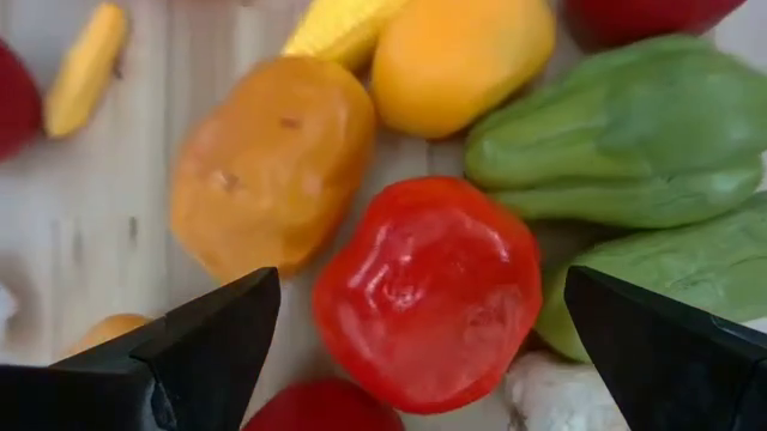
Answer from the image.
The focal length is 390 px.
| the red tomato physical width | 0.06 meters. |
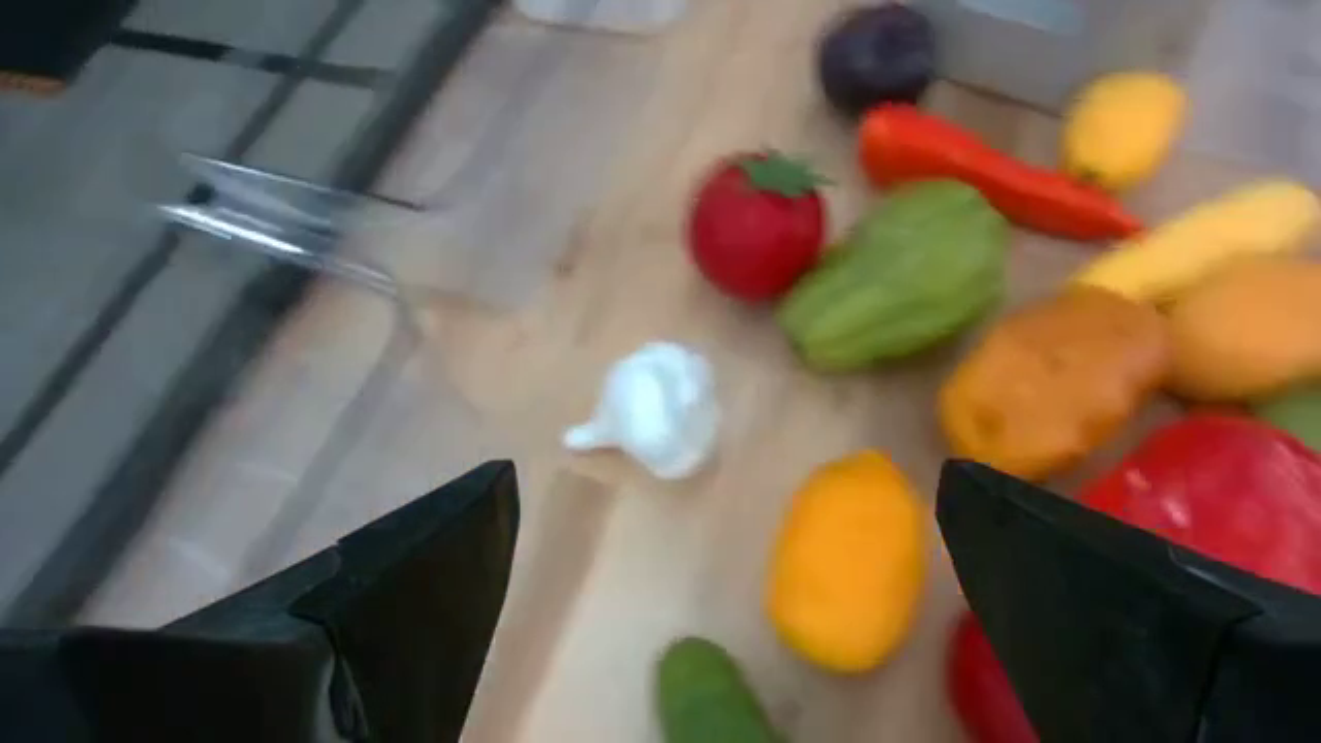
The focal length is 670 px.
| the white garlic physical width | 0.05 meters. |
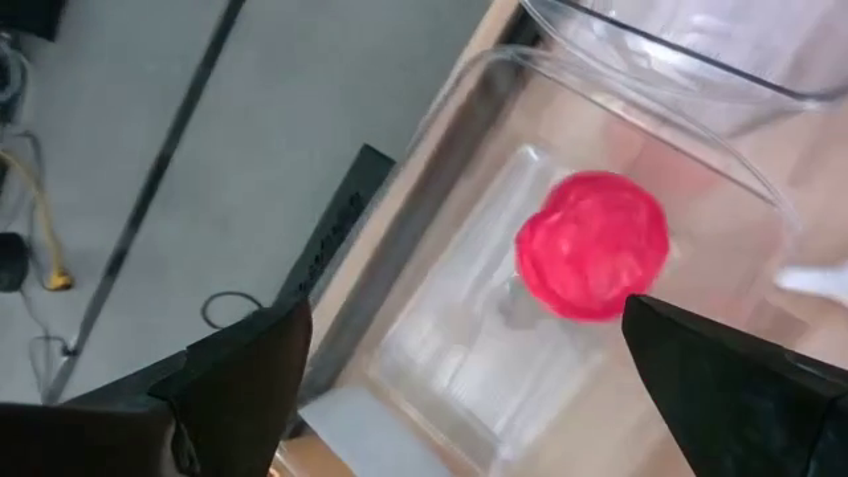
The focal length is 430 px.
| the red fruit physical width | 0.07 meters. |
